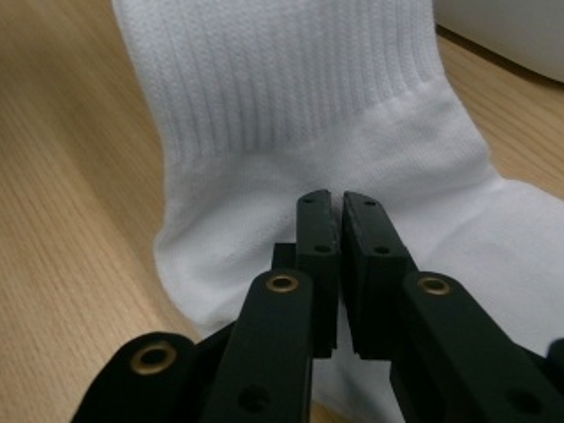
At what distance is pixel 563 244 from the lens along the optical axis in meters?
0.09

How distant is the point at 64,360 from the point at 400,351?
0.09 m

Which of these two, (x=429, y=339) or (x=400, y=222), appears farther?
(x=400, y=222)

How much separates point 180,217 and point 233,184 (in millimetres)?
16

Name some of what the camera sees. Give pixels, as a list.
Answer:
- sock (284, 97)

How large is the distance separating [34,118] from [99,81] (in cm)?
2.9

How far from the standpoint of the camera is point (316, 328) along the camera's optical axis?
0.254 feet

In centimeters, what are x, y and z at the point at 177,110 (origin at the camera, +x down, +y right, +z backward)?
(-2.3, -2.4, -9.0)

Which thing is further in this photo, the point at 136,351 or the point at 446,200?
the point at 446,200

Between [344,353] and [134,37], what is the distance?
0.272 feet

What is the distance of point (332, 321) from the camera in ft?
0.25

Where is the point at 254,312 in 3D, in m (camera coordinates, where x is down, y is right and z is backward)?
(0.017, -0.004, -0.063)

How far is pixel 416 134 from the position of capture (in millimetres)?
105

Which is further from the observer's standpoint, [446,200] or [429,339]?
[446,200]

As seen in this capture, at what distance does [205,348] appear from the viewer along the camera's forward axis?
0.06 metres

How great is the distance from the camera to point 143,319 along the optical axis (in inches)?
4.35

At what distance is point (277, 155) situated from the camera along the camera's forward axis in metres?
0.10

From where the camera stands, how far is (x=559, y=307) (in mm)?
84
